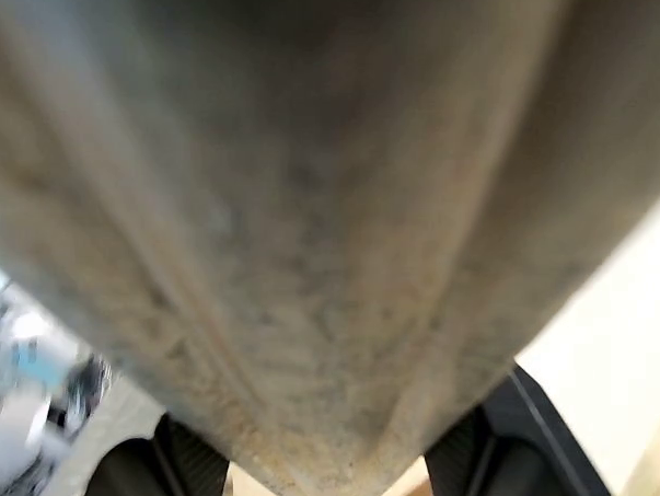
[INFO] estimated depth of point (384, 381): 5.5 cm
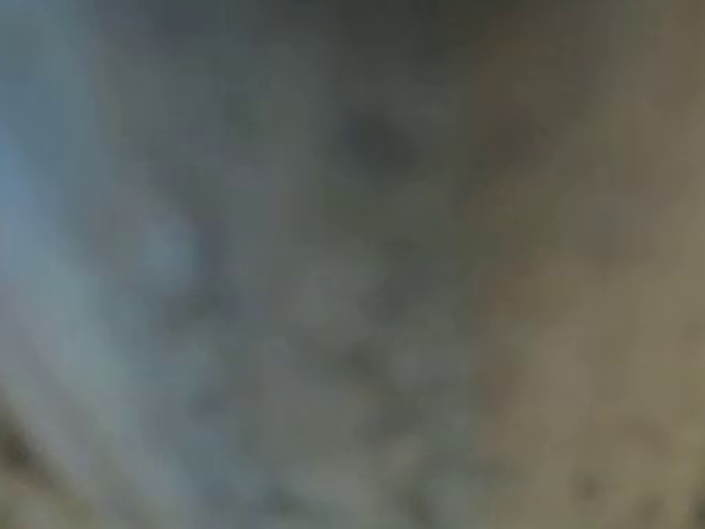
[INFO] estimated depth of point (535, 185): 3.6 cm
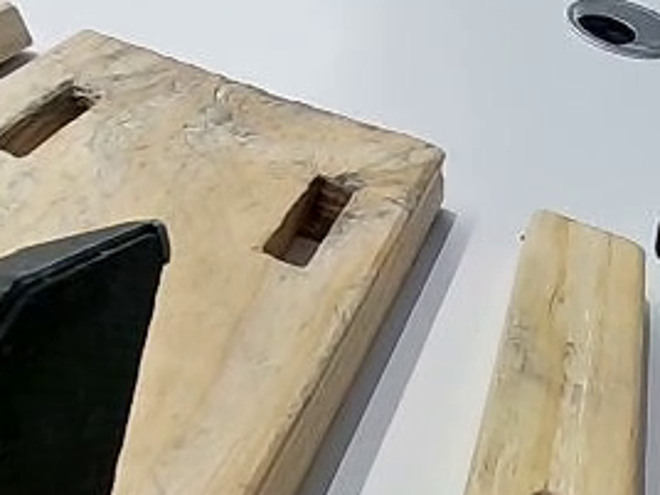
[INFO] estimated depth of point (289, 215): 21.2 cm
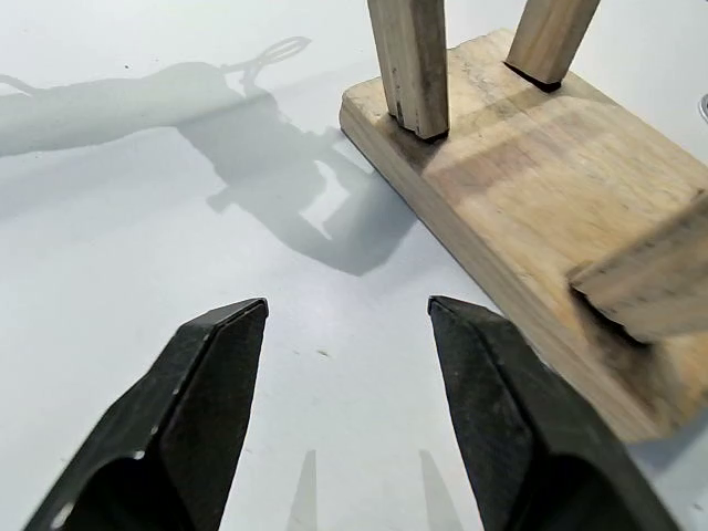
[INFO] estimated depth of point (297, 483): 14.0 cm
